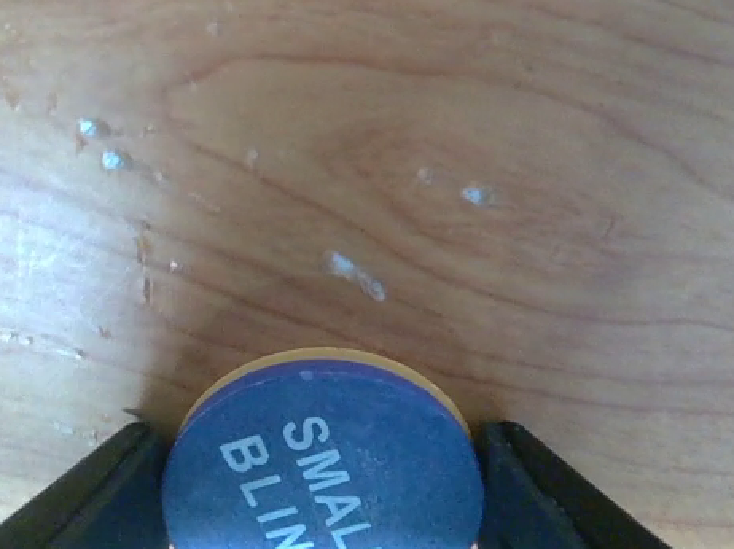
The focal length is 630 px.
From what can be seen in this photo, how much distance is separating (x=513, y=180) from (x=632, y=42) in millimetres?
21

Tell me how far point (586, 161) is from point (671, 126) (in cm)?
1.1

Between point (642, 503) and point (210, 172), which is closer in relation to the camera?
point (210, 172)

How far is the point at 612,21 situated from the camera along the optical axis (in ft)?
0.243

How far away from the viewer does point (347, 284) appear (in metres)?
0.086

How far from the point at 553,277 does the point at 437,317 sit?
1.7cm

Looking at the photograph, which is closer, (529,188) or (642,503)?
(529,188)

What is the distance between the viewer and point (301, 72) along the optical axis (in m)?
0.074

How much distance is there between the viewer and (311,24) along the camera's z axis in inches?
2.81

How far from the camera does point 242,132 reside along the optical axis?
7.6 centimetres

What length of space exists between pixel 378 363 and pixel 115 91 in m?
0.050

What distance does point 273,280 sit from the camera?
8.5 cm

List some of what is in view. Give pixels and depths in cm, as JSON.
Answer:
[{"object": "blue disc", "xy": [319, 478], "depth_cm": 8.5}, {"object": "counter", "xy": [284, 93], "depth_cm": 7.5}]

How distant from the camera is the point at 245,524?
87 millimetres

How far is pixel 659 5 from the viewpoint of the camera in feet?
0.241

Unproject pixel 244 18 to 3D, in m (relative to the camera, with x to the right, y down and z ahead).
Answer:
(-0.014, -0.030, 0.071)

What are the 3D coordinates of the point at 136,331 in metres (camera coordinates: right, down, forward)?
(-0.033, 0.008, 0.086)
